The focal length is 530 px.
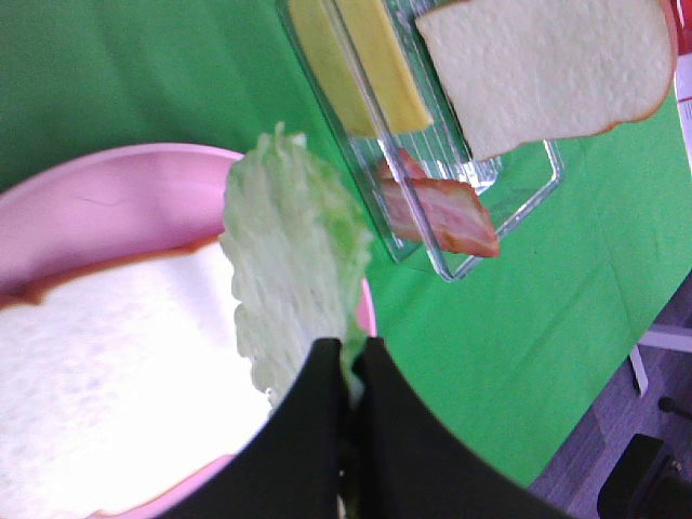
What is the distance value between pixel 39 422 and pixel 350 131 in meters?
0.204

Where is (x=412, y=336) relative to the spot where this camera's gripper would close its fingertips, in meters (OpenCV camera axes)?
(0.045, 0.034, 0.226)

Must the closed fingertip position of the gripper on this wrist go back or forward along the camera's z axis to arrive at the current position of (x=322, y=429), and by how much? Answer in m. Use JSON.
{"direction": "back", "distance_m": 0.040}

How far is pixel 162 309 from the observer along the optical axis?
0.730 feet

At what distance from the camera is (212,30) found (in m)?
0.268

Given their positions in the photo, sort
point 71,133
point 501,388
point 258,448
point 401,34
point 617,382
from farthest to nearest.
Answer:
point 617,382
point 501,388
point 401,34
point 71,133
point 258,448

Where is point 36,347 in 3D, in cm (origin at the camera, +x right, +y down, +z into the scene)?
(-11.3, 4.1, 19.8)

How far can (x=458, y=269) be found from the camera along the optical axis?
12.00 inches

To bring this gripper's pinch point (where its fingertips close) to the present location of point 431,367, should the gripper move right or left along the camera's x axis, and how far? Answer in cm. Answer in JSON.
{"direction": "right", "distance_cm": 5.9}

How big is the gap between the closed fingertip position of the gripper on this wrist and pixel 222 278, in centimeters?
13.0

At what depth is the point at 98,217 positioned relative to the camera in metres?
0.223

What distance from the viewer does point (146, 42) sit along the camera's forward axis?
0.249m

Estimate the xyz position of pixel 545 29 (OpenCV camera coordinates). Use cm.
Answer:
(11.2, -11.5, 30.0)

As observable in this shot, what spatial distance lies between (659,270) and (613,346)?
0.112 metres

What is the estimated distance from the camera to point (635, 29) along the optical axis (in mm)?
272

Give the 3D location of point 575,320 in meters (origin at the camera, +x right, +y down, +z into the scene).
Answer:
(0.199, 0.073, 0.462)

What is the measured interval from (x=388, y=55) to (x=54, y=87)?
0.473 feet

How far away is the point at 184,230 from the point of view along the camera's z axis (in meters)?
0.241

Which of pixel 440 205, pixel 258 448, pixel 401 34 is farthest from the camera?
pixel 401 34

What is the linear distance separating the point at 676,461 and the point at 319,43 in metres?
0.496

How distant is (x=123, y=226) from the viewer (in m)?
0.229

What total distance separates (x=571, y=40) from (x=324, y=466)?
0.291 meters

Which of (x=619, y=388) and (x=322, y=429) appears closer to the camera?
(x=322, y=429)

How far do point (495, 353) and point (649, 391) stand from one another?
2075 mm

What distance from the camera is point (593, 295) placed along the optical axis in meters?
0.479

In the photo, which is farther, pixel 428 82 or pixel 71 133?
pixel 428 82

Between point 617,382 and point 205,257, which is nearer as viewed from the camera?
point 205,257
